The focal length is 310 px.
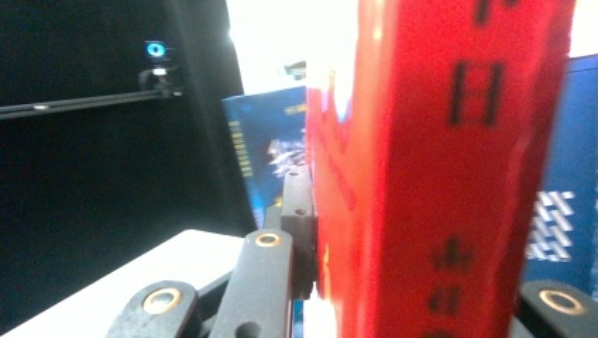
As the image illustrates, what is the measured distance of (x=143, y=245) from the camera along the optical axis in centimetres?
140.5

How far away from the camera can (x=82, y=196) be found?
120.6cm

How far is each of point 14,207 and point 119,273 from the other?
730mm

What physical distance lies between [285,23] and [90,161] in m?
1.05

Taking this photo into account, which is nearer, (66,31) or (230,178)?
(66,31)

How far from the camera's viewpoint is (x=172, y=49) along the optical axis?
5.026 feet

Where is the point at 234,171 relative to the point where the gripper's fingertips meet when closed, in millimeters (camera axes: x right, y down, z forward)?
(-371, 5, 1635)

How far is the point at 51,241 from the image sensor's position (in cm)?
111.7

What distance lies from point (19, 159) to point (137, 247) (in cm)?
56.2

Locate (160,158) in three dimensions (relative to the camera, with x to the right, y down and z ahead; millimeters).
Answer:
(-672, -52, 1484)

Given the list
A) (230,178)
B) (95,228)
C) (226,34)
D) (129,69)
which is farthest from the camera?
(230,178)

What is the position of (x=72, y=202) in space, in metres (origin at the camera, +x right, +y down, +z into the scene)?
(-0.873, 0.128, 1.176)

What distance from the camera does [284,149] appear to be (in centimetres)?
28.7

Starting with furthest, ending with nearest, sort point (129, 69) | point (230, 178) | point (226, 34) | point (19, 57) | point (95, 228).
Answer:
point (230, 178) > point (226, 34) > point (129, 69) > point (95, 228) > point (19, 57)

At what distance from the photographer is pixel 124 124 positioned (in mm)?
1352

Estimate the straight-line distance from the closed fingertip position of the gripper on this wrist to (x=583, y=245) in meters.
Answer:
0.37

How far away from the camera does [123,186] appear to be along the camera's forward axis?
4.383 feet

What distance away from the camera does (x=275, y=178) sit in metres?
0.28

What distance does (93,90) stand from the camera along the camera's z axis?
1.26 meters

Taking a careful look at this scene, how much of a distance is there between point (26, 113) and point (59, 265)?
0.56 m

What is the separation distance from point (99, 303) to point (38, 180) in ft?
2.71

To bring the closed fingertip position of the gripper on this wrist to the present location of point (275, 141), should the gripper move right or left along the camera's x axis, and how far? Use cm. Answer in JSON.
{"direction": "left", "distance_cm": 3.0}

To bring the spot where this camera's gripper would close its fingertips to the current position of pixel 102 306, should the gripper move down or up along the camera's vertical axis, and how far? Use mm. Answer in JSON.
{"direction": "down", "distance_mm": 231}

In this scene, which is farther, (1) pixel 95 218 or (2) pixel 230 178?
(2) pixel 230 178

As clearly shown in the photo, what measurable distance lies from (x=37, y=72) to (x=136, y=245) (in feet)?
2.56

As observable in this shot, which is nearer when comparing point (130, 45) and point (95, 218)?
point (95, 218)

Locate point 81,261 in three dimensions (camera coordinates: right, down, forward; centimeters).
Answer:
(-85.3, 36.2, 119.3)
